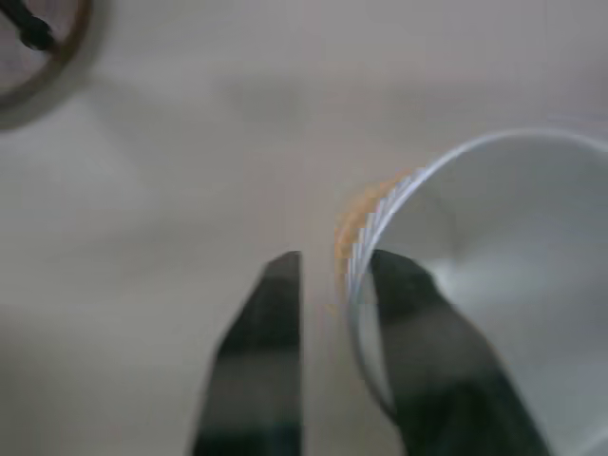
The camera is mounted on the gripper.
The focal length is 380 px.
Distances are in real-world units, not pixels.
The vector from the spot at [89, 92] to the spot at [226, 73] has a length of 0.053 m.
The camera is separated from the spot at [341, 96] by 0.168 m.
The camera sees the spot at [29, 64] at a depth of 0.136 m.
